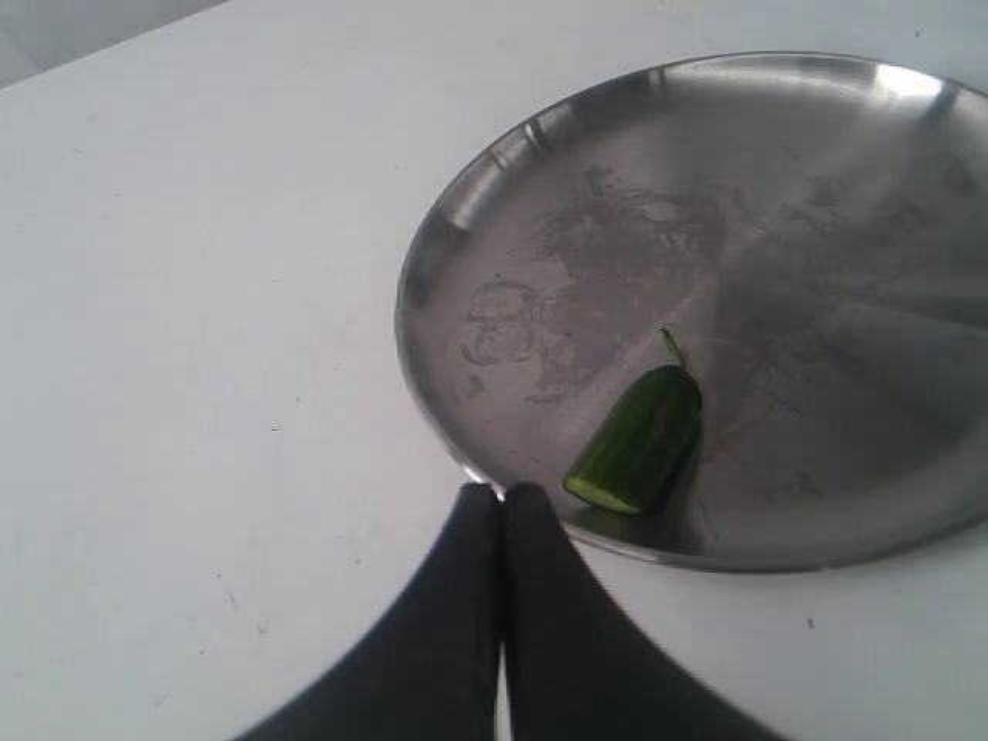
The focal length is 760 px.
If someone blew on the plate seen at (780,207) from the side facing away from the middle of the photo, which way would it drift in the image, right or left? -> Left.
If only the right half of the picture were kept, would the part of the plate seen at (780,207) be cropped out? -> No.
